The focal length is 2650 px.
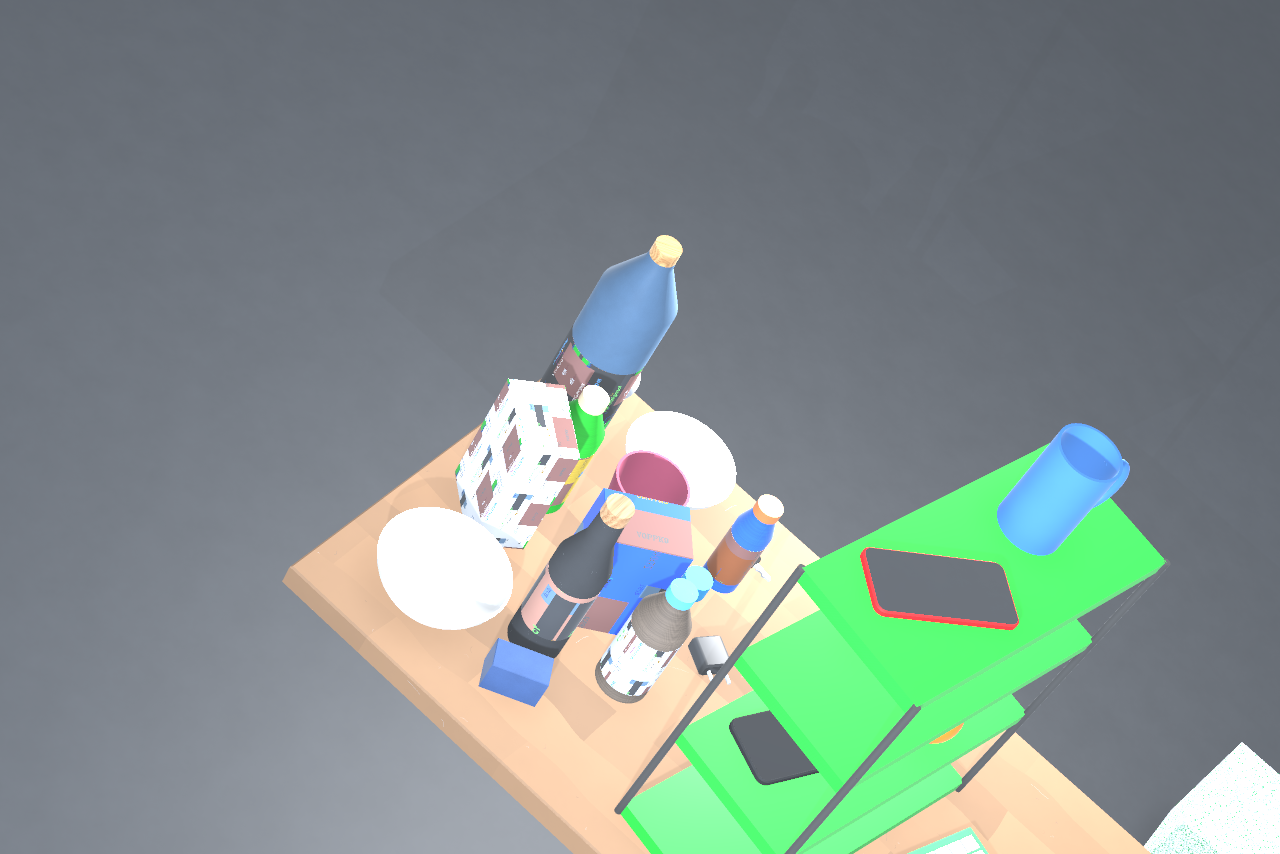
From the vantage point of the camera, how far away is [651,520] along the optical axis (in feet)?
8.786

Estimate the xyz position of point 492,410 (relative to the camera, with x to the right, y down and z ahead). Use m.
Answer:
(-0.152, -0.017, 2.733)

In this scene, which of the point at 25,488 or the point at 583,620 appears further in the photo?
the point at 25,488

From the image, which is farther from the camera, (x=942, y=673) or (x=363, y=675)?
(x=363, y=675)

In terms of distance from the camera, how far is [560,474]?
8.823 ft

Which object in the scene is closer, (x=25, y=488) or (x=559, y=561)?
(x=559, y=561)

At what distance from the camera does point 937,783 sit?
2791 mm

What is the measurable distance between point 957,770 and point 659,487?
44.1 cm

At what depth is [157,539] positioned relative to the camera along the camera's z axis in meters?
3.585

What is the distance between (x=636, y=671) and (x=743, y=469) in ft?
4.816

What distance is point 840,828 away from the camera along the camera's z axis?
2.529 m

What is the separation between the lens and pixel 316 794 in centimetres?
343.3

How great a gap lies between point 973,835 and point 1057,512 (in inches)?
19.68

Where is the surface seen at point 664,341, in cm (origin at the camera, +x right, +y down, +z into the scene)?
(3.9, -13.7, 422.6)

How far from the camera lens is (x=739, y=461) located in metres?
4.125

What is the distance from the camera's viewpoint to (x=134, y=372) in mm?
3751

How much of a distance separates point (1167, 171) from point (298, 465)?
2069mm
